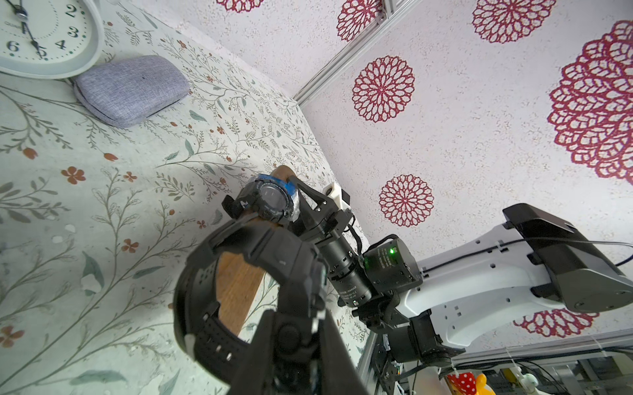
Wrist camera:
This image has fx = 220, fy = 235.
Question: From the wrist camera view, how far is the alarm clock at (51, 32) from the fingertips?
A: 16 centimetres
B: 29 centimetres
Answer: B

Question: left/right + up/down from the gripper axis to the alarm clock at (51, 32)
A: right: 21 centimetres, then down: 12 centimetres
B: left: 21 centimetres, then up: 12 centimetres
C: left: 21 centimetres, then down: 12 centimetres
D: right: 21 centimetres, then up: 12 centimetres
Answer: B

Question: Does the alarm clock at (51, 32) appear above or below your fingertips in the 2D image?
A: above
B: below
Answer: A

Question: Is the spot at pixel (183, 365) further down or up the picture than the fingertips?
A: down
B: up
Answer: A

